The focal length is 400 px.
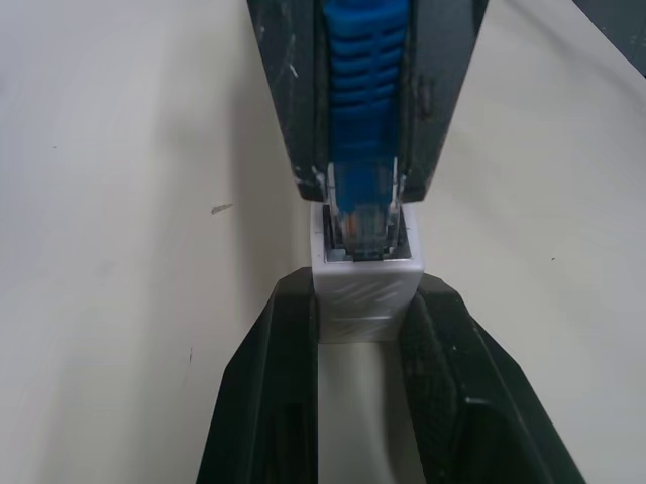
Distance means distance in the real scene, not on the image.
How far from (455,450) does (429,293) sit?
28 millimetres

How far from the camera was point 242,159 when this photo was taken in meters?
0.133

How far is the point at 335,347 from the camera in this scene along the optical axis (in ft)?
0.308

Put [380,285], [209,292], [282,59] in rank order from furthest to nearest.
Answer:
1. [209,292]
2. [380,285]
3. [282,59]

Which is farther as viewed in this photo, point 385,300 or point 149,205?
point 149,205

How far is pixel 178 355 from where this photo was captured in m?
0.094

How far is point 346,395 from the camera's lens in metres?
0.087

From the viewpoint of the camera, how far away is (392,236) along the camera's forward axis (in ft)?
0.226

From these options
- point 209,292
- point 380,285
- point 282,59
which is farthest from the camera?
point 209,292

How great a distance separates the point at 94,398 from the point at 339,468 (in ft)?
0.187

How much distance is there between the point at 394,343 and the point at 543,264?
1.92 inches

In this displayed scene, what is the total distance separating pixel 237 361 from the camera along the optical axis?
65 millimetres

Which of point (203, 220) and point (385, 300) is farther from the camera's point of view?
point (203, 220)

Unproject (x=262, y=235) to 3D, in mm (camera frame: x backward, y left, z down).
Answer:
(-114, 17, -2)

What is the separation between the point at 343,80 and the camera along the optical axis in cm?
5.3

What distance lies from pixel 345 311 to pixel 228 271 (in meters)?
0.040

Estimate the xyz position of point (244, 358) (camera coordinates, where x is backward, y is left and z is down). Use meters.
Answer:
(-0.065, 0.013, 0.019)

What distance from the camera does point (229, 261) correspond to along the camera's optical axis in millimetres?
109

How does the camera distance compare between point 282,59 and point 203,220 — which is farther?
point 203,220

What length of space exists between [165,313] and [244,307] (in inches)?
0.81

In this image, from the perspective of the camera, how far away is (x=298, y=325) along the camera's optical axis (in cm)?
6.9

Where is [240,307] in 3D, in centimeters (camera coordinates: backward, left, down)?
(-10.1, 2.1, 1.6)

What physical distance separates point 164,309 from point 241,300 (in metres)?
0.020
